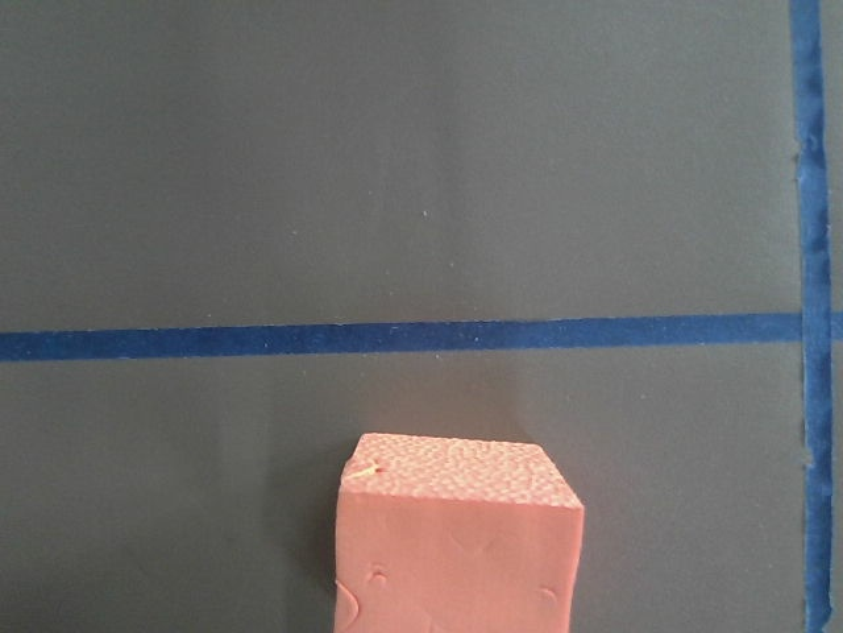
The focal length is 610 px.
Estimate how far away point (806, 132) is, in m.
0.205
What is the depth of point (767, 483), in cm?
20.8
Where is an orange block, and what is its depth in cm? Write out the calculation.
Location: (461, 530)
Edge pixels: (336, 533), (581, 536)
Apparent size = √((581 − 336)² + (536 − 533)²) = 245 px
True size ≈ 6.0 cm
Distance = focal length × true size / apparent size = 610 × 6.0 / 245 = 14.9 cm
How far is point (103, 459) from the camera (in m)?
0.207
